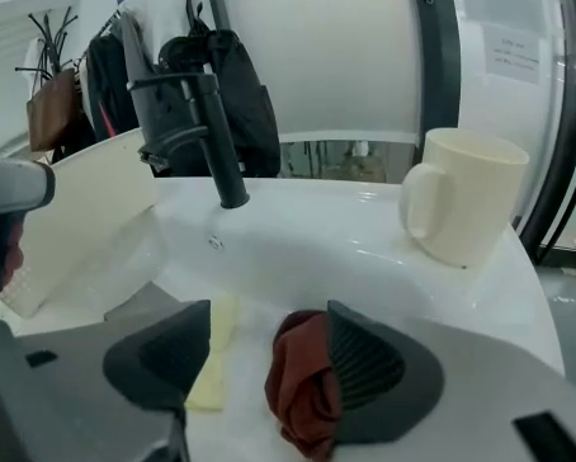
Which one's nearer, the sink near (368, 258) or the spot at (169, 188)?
The sink near (368, 258)

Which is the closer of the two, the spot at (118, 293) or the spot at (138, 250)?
The spot at (118, 293)

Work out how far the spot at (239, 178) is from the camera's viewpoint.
9.9 inches

